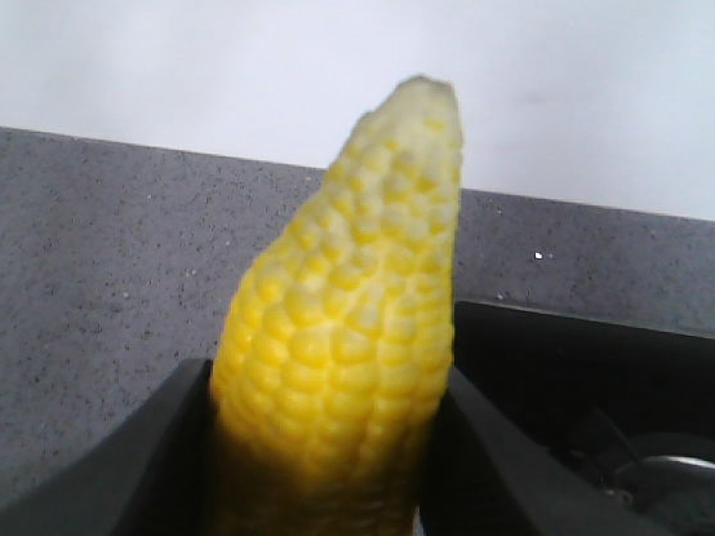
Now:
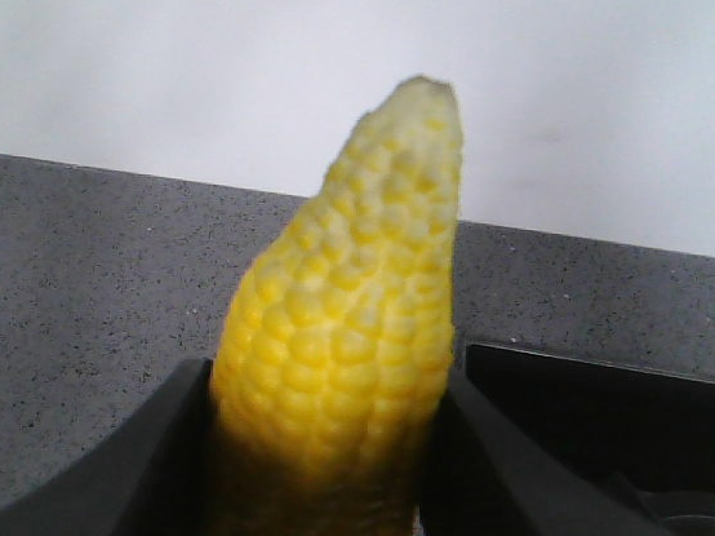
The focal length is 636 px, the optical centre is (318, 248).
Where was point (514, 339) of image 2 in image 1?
[500, 295]
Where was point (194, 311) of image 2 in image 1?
[193, 273]
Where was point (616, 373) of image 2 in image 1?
[598, 326]
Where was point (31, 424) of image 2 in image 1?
[37, 379]
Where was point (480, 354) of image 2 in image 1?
[467, 310]
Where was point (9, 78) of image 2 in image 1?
[12, 49]
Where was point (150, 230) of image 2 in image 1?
[149, 198]
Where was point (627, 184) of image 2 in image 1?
[608, 146]
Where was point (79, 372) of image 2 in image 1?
[83, 330]
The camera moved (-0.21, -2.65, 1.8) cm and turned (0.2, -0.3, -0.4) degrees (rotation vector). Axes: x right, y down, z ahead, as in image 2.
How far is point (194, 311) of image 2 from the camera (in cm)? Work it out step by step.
In image 1: (193, 273)
Lens distortion: small
Corrected for the turn = (193, 273) rotated by (-0.2, 0.3, 0.4) degrees = (196, 274)
Shift in y = 274 − 311 = -37 px
Pixels from centre = 274 − 248 = 26 px
Depth = (focal length × move down − pixels from centre × move ahead) ÷ shift = (636 × (-2.65) − 26 × 1.8) ÷ (-37) = (-1685.4 − 46.8) ÷ (-37) = -1732.2 ÷ (-37) = 46.8 cm
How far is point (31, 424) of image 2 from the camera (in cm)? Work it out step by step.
In image 1: (37, 379)
Lens distortion: small
Corrected for the turn = (37, 379) rotated by (-0.2, 0.3, 0.4) degrees = (40, 379)
Shift in y = 379 − 424 = -45 px
Pixels from centre = 379 − 248 = 131 px
Depth = (focal length × move down − pixels from centre × move ahead) ÷ shift = (636 × (-2.65) − 131 × 1.8) ÷ (-45) = (-1685.4 − 235.8) ÷ (-45) = -1921.2 ÷ (-45) = 42.7 cm
